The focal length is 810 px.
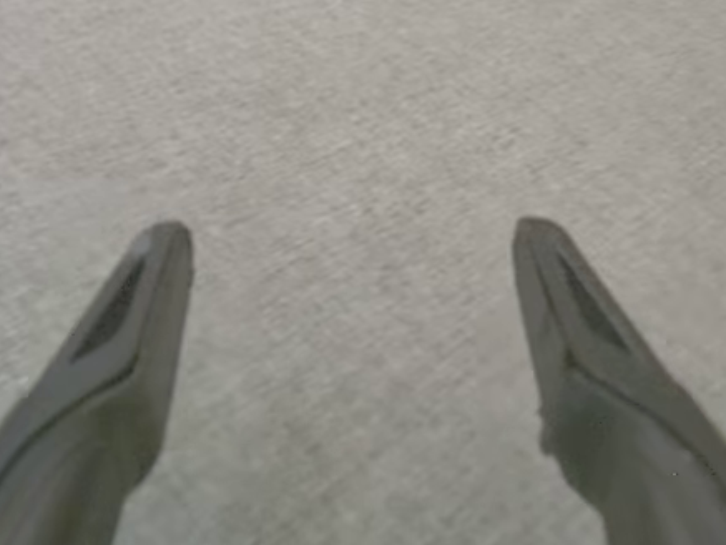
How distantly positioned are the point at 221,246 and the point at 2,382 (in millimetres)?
41

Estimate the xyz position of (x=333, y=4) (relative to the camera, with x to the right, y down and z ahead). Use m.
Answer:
(-0.007, -0.068, 0.200)

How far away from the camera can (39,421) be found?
7.4 cm

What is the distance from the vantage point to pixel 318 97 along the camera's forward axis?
17.1cm

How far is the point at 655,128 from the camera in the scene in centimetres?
18.8

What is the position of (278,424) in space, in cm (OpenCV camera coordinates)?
(-1.2, 2.1, 11.8)

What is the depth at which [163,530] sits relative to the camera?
4.15 inches

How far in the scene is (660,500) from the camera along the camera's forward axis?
7.2 cm

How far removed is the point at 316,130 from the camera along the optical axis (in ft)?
0.54

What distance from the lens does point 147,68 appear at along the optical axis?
0.17m

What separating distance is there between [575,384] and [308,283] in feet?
0.20

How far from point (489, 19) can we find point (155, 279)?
0.15 metres

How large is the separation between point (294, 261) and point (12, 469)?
0.240 ft

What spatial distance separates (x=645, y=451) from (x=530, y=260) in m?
0.03

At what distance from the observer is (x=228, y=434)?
0.380ft

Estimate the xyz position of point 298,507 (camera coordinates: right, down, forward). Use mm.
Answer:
(-9, 31, 111)

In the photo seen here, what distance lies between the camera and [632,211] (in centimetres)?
16.6

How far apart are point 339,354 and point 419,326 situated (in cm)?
1.5
